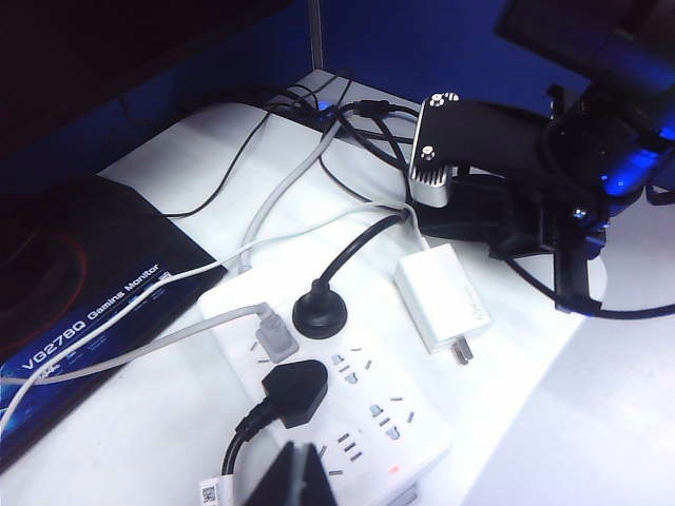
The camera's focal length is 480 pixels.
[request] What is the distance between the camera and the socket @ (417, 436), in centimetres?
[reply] around 27.9 centimetres
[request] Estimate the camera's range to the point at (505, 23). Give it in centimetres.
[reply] around 21.3 centimetres
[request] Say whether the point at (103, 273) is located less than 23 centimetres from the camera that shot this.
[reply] no
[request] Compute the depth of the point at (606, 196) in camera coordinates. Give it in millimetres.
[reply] around 253 millimetres
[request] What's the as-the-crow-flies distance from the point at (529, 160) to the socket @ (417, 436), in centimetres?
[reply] around 16.8 centimetres
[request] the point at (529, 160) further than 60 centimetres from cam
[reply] no
